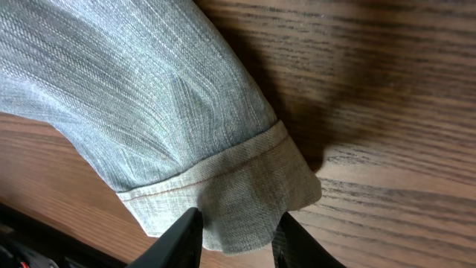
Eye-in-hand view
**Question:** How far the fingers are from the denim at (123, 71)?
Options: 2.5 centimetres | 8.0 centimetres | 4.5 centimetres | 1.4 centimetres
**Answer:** 8.0 centimetres

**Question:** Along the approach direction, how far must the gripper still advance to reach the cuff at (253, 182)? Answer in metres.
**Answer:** 0.007 metres.

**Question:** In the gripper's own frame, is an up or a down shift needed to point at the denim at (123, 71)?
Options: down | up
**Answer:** up

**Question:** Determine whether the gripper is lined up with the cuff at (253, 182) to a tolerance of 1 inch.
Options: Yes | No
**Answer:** Yes

